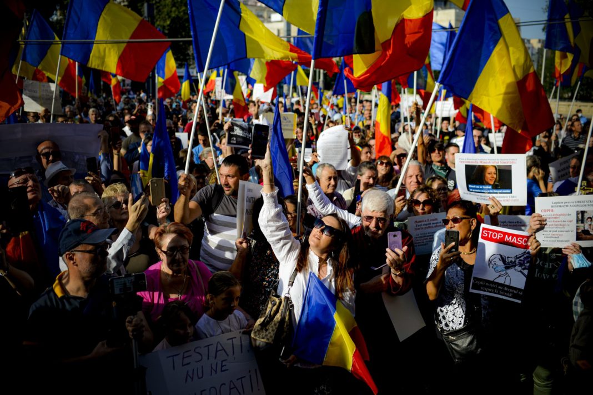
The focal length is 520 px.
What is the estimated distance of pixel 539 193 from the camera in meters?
6.49

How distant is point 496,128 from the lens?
12211 mm

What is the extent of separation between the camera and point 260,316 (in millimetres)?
3139

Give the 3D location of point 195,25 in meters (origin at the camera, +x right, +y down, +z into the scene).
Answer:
(-1.06, -1.81, 5.50)

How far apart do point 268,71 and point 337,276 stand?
6343mm

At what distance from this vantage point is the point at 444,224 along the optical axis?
424 cm

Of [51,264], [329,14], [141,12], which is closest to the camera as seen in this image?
[51,264]

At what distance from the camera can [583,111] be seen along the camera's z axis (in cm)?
3269

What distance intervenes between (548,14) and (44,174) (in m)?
8.21

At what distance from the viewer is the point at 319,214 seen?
4895 mm

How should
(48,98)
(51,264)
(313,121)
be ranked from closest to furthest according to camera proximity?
(51,264) < (48,98) < (313,121)

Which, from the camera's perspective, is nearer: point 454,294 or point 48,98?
point 454,294

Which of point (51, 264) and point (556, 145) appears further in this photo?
point (556, 145)

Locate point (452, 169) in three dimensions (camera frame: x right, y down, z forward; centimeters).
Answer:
(221, -40, 737)

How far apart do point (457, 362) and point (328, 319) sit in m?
1.16

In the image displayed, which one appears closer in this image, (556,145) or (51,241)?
(51,241)

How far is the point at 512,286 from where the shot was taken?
3631 millimetres

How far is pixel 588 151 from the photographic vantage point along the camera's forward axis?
8742mm

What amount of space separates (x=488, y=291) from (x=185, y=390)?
212 centimetres

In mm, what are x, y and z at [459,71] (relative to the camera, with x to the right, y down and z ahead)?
(1488, -1146, 4758)

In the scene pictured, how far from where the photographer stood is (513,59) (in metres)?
4.93

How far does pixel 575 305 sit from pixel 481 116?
5.76 metres

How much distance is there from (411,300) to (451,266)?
0.39 m
